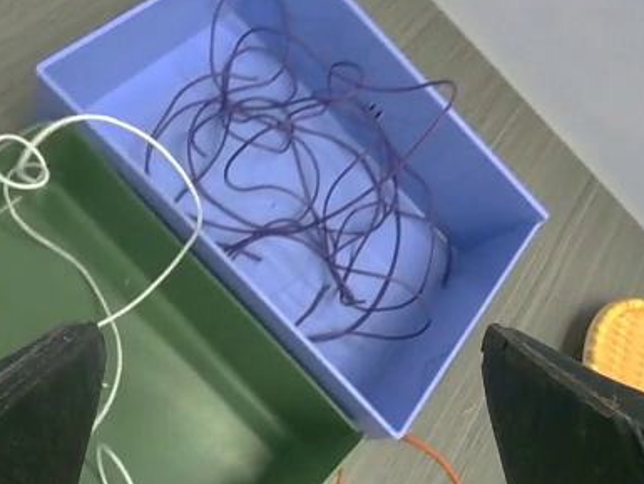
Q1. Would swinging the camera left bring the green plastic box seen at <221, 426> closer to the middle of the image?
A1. Yes

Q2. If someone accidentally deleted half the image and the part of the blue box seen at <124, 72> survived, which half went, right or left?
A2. Right

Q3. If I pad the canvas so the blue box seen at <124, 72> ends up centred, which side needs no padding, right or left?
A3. Right

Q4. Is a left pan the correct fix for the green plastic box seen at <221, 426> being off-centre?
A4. Yes

